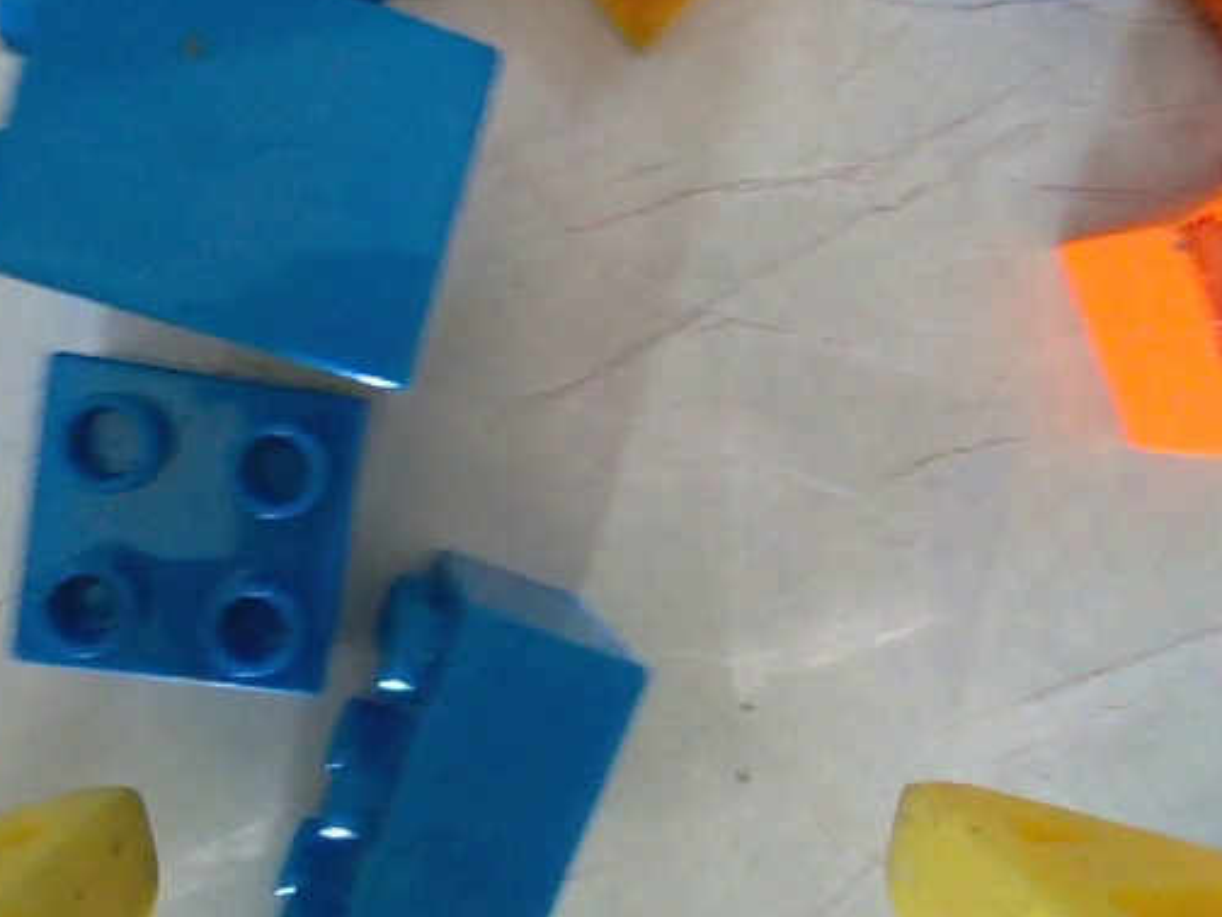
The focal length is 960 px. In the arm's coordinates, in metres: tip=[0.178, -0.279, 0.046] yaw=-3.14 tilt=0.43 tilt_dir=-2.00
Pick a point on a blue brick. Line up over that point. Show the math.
Blue brick: pixel (195, 496)
Going straight down, the gripper lands at: (520, 836)
Offset right in the picture ≈ -0.031 m
Offset up in the picture ≈ 0.033 m
Picture right, in the arm's axes = (cos(yaw), sin(yaw)) = (cos(-3.14), sin(-3.14)) = (-1.000, -0.002)
Picture up, in the arm's axes = (-sin(yaw), cos(yaw)) = (0.002, -1.000)
Move = offset right * picture right + offset up * picture up = -0.031 * (-1.000, -0.002) + 0.033 * (0.002, -1.000) = (0.031, -0.033) m
New position = tip + move = (0.178, -0.279) + (0.031, -0.033) = (0.209, -0.312) m
Length of the move = sqrt(0.031^2 + (-0.033)^2) = 0.045 m
Already lined up (within 0.02 m)? 0.045 >= 0.02, so no
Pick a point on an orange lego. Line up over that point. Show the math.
Orange lego: pixel (1191, 297)
Going straight down, the gripper lands at: (520, 836)
Offset right in the picture ≈ 0.084 m
Offset up in the picture ≈ 0.055 m
Picture right, in the arm's axes = (cos(yaw), sin(yaw)) = (cos(-3.14), sin(-3.14)) = (-1.000, -0.002)
Picture up, in the arm's axes = (-sin(yaw), cos(yaw)) = (0.002, -1.000)
Move = offset right * picture right + offset up * picture up = 0.084 * (-1.000, -0.002) + 0.055 * (0.002, -1.000) = (-0.084, -0.055) m
New position = tip + move = (0.178, -0.279) + (-0.084, -0.055) = (0.094, -0.334) m
Length of the move = sqrt((-0.084)^2 + (-0.055)^2) = 0.100 m
Already lined up (within 0.02 m)? 0.100 >= 0.02, so no
